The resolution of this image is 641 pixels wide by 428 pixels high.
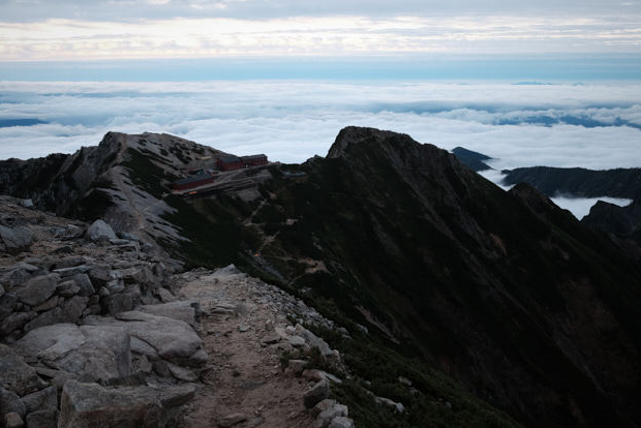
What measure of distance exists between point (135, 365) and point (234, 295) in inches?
508

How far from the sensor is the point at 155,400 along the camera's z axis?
10082 millimetres

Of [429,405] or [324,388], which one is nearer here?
[324,388]

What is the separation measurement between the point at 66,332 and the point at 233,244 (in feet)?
196

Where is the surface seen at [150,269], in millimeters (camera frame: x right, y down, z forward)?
(-9887, 3237, 24350)

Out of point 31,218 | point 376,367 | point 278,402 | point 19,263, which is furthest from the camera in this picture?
point 31,218

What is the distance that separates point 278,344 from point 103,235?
1615 centimetres

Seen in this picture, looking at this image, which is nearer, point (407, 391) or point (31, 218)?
point (407, 391)

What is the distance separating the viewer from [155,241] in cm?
5667

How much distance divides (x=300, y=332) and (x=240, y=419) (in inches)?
300

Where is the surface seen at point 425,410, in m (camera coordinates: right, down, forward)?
(5.08, 9.52, 19.80)

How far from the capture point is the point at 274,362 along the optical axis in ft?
57.1

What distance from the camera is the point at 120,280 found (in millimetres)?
19543

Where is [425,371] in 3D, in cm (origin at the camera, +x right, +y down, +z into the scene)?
(896, 1347, 3491)

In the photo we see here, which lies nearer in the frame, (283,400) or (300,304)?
(283,400)

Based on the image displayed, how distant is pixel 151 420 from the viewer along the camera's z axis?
10.0 m

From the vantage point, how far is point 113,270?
2134cm

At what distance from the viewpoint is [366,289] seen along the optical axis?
76.6 meters

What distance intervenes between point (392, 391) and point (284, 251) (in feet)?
189

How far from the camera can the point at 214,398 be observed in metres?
14.8

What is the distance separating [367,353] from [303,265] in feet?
158

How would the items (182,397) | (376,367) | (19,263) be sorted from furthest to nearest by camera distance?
(376,367)
(19,263)
(182,397)

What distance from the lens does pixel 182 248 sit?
2332 inches
